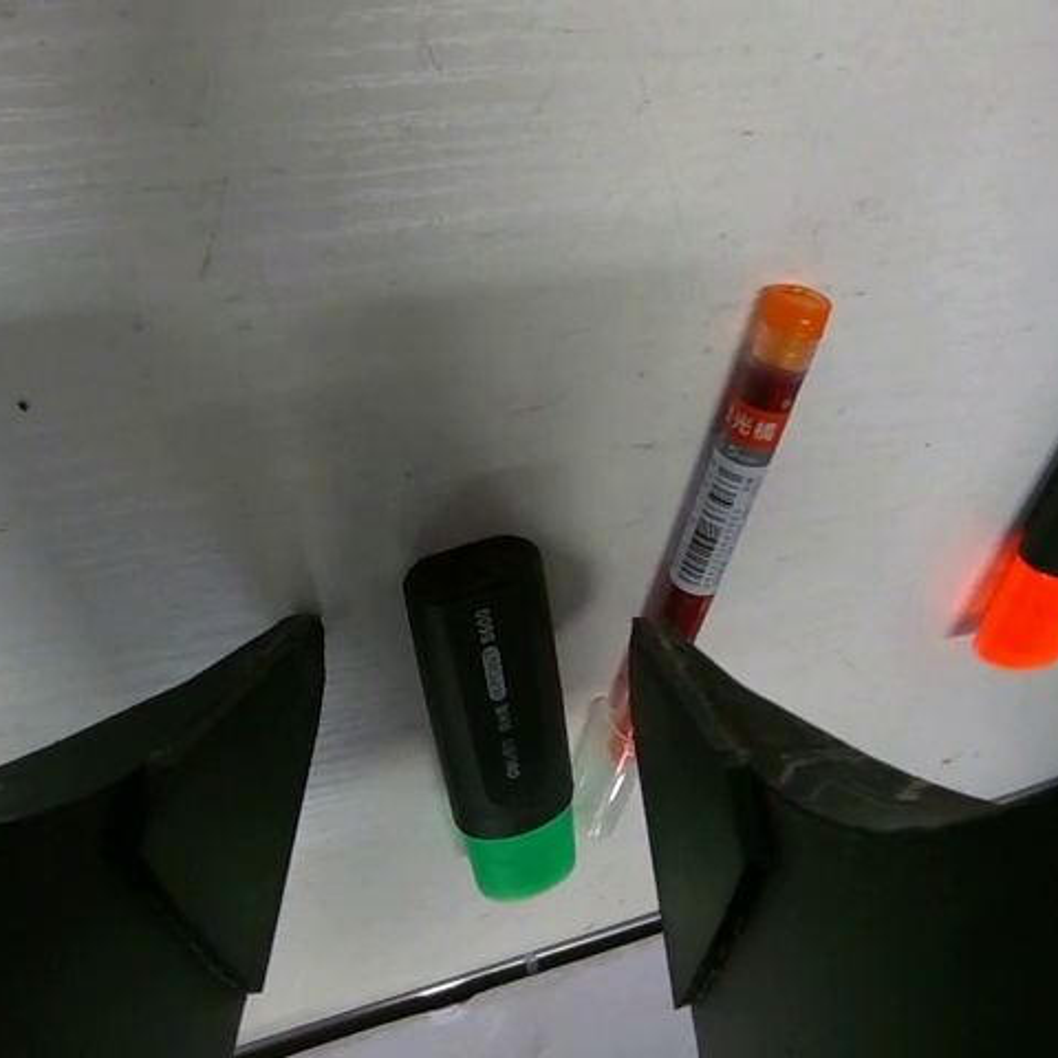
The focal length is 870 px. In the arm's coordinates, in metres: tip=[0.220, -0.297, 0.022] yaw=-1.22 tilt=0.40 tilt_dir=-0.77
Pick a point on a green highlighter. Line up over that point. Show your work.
Green highlighter: pixel (479, 600)
Spot straight below the gripper: (472, 634)
Error right in the picture ≈ 0.001 m
Error up in the picture ≈ 0.008 m
Picture right, in the arm's axes = (cos(yaw), sin(yaw)) = (cos(-1.22), sin(-1.22)) = (0.344, -0.939)
Picture up, in the arm's axes = (-sin(yaw), cos(yaw)) = (0.939, 0.344)
Move = error right * picture right + error up * picture up = 0.001 * (0.344, -0.939) + 0.008 * (0.939, 0.344) = (0.008, 0.002) m
Target = tip + move = (0.220, -0.297) + (0.008, 0.002) = (0.228, -0.295) m
Distance to move = sqrt(0.008^2 + 0.002^2) = 0.008 m
Lined up to begin with (within 0.02 m)? 0.008 < 0.02, so yes
